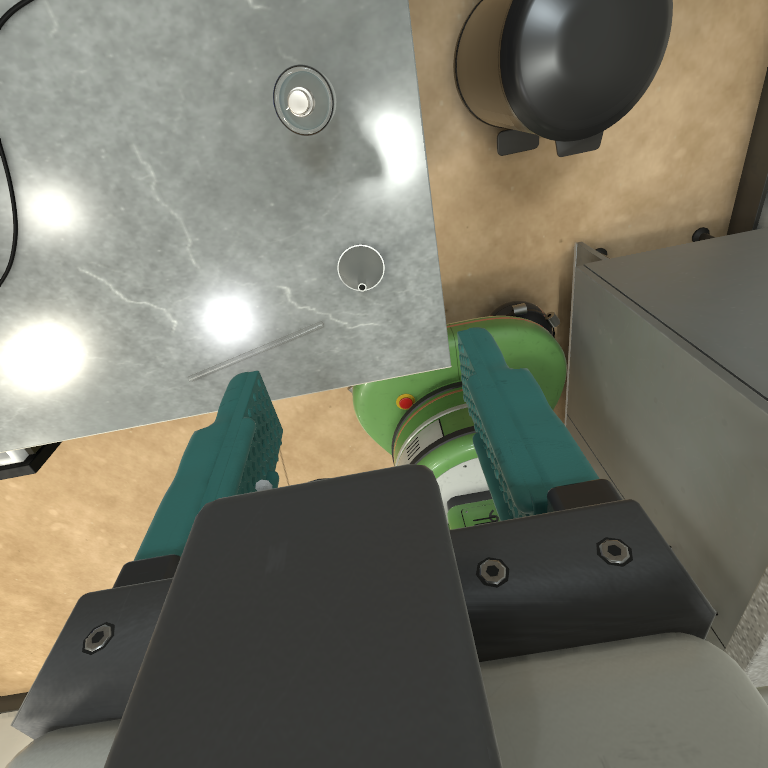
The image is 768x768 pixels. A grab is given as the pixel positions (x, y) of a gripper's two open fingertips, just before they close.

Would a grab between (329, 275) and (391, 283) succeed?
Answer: Yes

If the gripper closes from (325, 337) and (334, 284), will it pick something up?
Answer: No

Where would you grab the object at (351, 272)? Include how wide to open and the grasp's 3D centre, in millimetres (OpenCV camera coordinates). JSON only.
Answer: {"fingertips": [[326, 270], [396, 273]], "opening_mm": 61, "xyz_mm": [-19, -96, 379]}

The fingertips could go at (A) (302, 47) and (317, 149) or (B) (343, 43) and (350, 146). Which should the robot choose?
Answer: A

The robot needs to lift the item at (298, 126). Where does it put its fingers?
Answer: [[296, 46], [317, 150]]

